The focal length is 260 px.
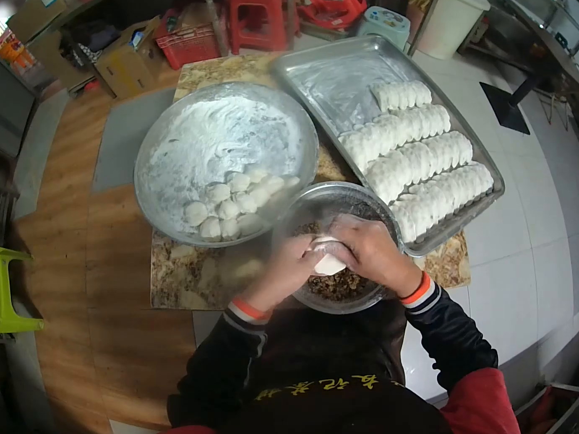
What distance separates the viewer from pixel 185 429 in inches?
8.64

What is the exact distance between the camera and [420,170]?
0.513 meters

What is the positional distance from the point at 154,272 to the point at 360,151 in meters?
0.496

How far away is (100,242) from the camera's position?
37.57 inches

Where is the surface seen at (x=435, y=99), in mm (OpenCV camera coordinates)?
(408, -335, 583)

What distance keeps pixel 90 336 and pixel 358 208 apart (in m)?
1.266

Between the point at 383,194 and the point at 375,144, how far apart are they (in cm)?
12.3

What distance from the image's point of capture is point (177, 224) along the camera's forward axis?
0.495 m

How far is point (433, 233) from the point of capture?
0.481m

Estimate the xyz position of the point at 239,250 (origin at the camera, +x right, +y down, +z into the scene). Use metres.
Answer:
(-0.096, 0.064, 0.488)

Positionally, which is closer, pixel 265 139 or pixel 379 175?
pixel 379 175

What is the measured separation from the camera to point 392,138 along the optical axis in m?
0.536

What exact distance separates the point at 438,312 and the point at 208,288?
40.0 centimetres

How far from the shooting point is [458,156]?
531 mm

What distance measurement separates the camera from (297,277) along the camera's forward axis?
0.337m

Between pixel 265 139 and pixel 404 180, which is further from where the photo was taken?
pixel 265 139

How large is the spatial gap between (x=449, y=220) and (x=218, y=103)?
0.612 meters

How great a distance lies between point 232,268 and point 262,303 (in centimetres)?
17.5

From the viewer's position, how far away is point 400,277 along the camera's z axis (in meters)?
0.326

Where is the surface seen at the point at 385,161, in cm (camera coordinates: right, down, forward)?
(20.7, -12.2, 52.1)
